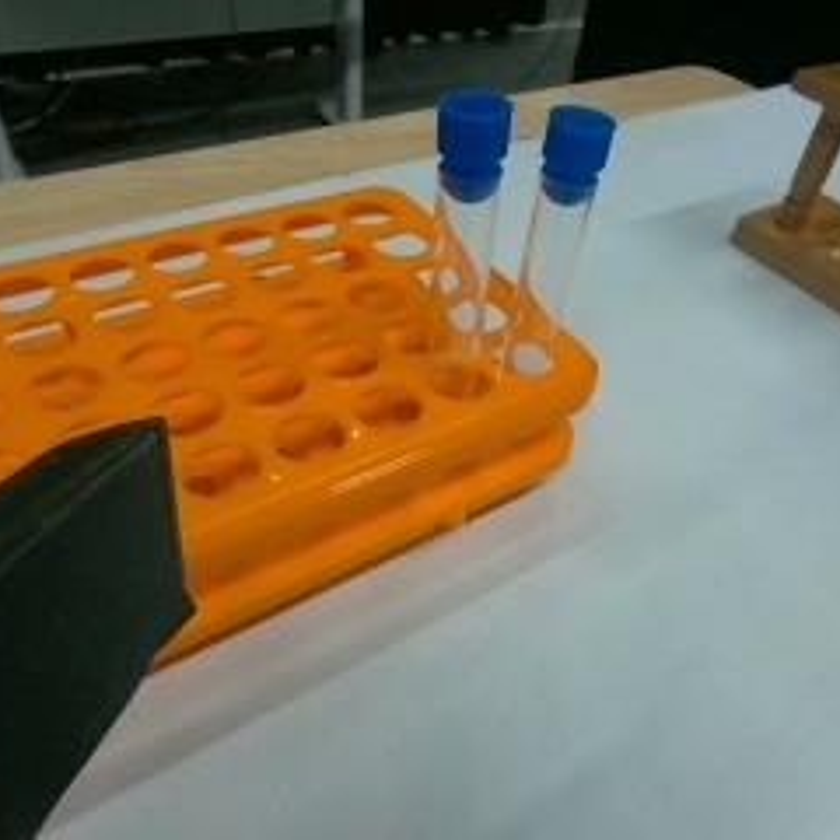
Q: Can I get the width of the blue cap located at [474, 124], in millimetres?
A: roughly 14 millimetres
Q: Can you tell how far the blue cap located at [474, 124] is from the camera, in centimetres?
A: 15.6 centimetres or so.
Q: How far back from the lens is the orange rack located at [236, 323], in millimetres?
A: Looks like 218 millimetres.
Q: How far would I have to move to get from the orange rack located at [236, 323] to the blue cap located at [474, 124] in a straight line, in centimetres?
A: They're about 9.8 centimetres apart.
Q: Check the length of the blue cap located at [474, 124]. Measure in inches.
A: It's 0.9 inches long.
